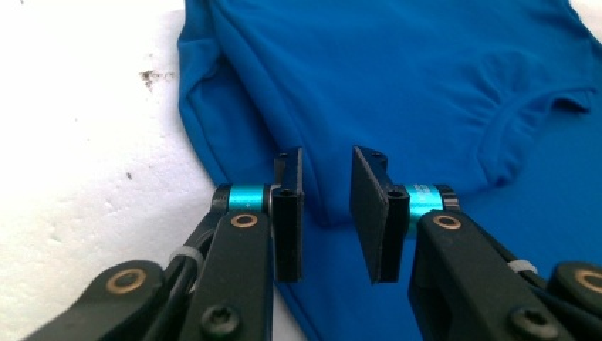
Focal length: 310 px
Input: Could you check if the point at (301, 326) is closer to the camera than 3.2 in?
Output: no
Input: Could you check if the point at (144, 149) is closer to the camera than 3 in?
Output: no
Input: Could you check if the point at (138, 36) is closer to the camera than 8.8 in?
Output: yes
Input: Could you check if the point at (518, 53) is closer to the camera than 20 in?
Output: yes
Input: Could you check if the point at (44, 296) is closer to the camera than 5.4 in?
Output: yes
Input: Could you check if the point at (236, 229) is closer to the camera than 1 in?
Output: no
